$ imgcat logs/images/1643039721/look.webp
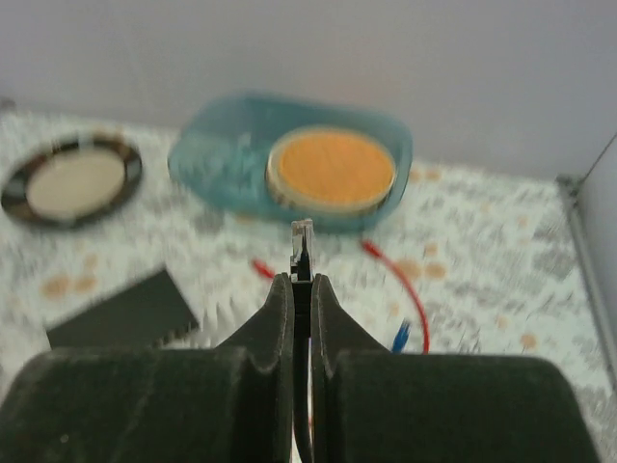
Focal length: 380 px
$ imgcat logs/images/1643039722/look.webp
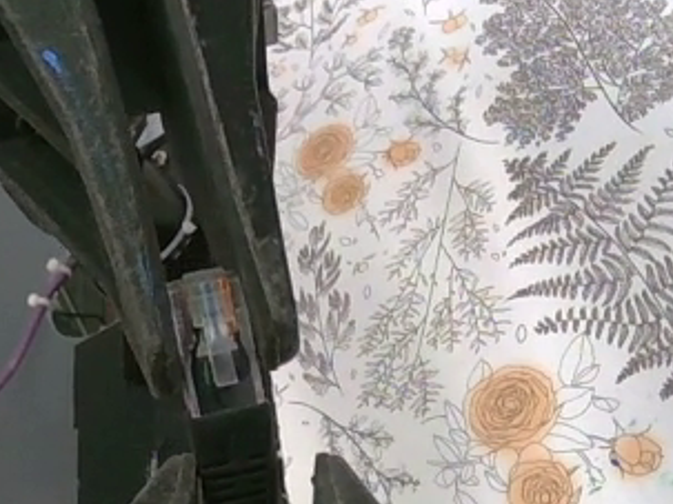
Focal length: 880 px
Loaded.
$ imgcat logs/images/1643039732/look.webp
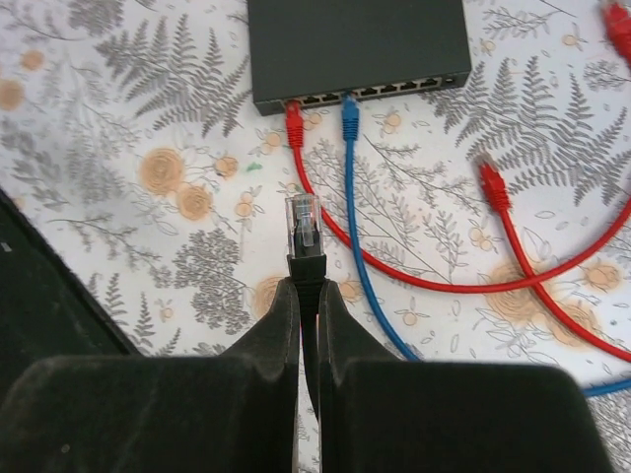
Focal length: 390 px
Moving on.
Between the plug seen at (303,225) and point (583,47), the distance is 282 mm.
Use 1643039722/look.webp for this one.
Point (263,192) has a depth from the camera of 134 mm.
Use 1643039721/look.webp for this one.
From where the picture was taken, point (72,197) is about 625 mm away.
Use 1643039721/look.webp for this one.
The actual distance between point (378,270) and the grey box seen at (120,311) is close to 346 mm.
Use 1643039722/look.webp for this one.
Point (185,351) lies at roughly 132 mm from the camera.
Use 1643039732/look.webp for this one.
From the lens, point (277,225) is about 301 mm away.
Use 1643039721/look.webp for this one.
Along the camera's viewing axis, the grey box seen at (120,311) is 476 mm out.
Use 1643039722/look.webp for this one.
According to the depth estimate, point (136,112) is 187 mm from the camera.
